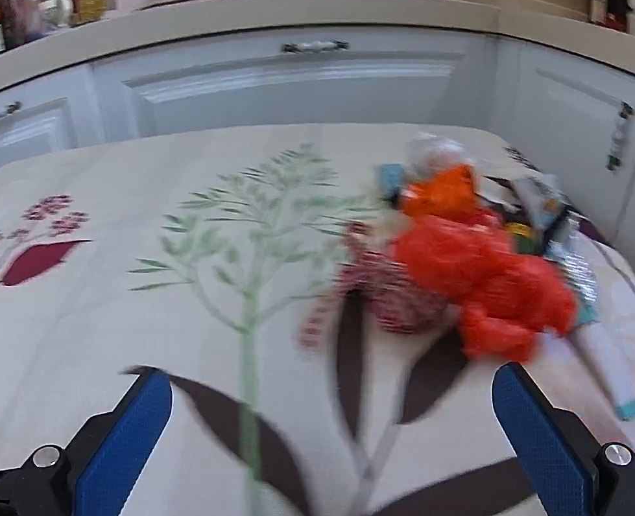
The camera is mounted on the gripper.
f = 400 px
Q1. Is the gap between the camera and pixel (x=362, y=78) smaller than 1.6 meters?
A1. yes

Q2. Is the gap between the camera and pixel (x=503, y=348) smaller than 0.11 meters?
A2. no

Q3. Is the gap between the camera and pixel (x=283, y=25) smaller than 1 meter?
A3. yes

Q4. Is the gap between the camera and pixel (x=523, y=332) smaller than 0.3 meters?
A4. yes

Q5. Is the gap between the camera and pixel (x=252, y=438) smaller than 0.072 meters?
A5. no

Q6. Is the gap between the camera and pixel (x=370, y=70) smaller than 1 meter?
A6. yes

